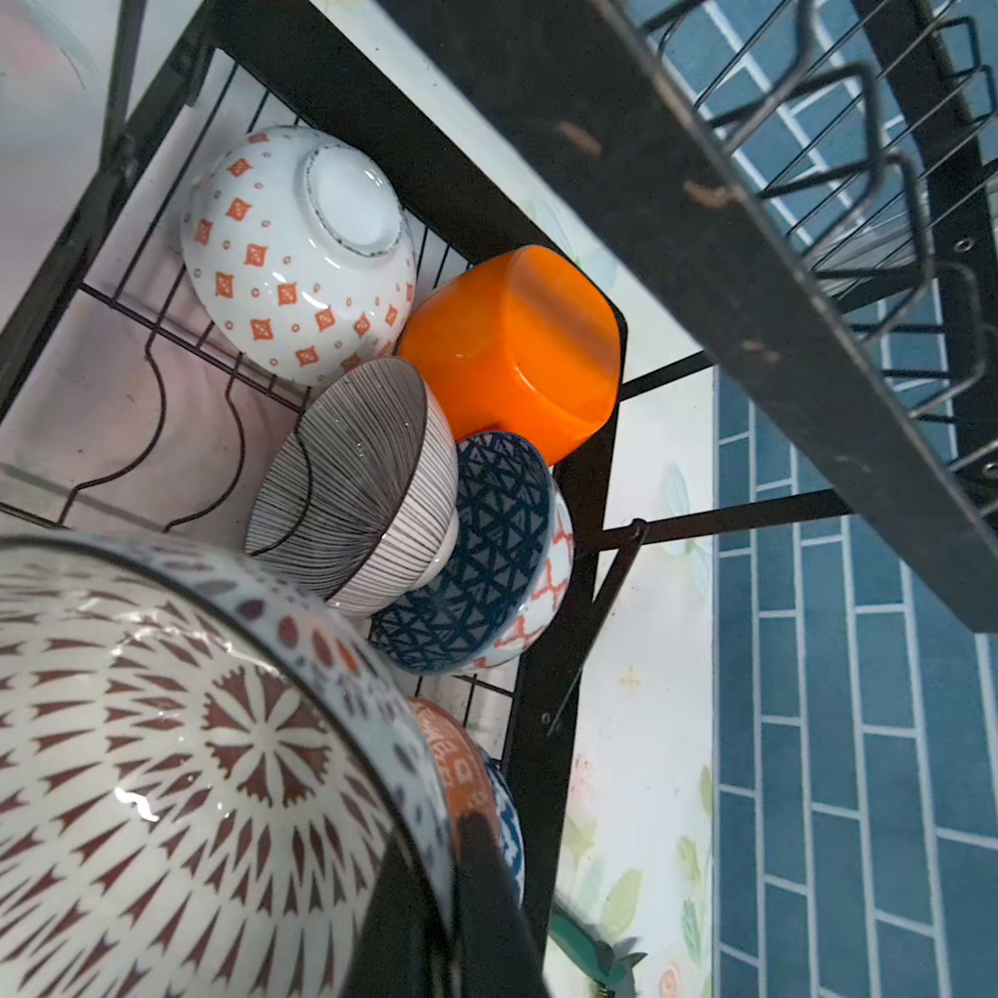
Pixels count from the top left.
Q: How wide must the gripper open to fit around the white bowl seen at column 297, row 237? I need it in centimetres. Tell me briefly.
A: 9.7 cm
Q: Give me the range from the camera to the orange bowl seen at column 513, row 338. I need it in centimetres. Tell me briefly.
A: Close to 26.2 cm.
